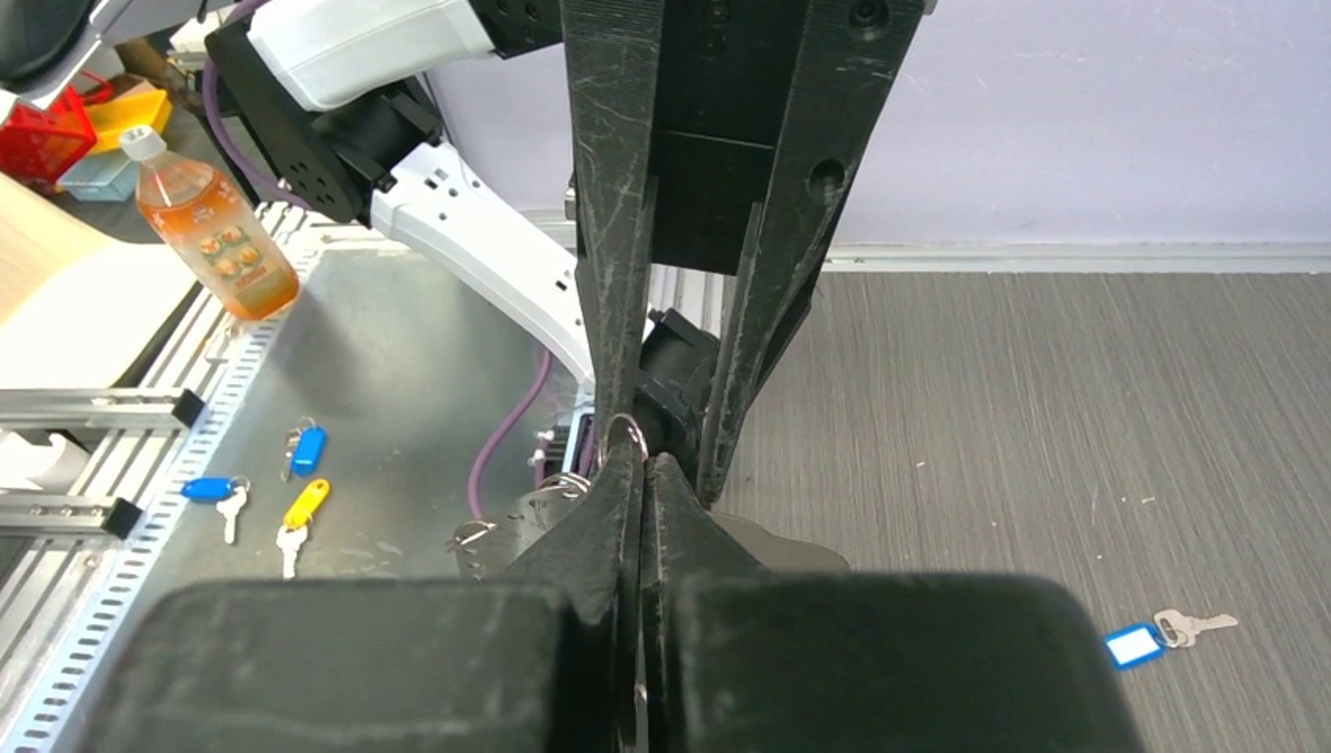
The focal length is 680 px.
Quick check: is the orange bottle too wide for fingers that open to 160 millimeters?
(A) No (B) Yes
(A) No
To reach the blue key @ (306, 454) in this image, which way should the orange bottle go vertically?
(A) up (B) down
(B) down
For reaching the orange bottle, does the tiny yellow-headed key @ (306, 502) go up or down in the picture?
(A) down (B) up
(B) up
